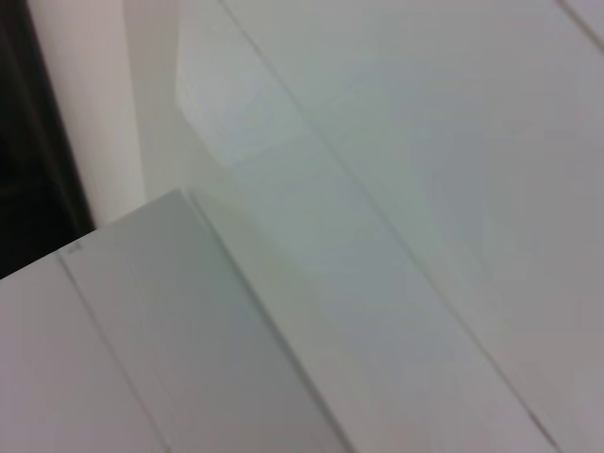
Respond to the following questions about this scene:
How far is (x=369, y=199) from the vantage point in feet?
2.55

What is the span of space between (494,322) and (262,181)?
20.38 inches

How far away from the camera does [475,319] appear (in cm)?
70.7

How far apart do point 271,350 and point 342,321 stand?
536mm

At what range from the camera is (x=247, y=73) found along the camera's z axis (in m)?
0.90

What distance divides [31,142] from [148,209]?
290.6 cm

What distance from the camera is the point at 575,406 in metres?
0.63

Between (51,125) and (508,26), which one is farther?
(51,125)

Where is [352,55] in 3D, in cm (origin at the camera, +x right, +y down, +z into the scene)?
(5.1, -20.1, 66.3)

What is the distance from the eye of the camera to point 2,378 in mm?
1445

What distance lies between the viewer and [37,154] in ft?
13.79

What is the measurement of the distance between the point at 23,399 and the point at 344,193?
108.4cm

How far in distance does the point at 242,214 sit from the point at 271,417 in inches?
21.37

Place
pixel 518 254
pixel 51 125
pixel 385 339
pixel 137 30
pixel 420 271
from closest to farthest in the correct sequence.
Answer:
pixel 518 254 → pixel 420 271 → pixel 385 339 → pixel 137 30 → pixel 51 125

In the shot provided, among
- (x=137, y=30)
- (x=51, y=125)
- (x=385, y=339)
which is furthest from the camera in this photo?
(x=51, y=125)

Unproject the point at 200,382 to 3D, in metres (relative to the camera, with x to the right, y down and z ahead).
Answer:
(-0.280, 0.400, 1.492)

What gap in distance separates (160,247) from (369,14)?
1147 mm

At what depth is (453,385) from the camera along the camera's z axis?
32.46 inches

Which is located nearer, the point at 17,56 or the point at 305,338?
the point at 305,338

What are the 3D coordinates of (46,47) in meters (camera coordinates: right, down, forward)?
(-1.122, -0.779, 2.476)

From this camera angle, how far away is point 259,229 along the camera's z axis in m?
1.27

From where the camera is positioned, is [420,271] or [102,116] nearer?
[420,271]

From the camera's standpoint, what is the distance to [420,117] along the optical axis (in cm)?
61.8
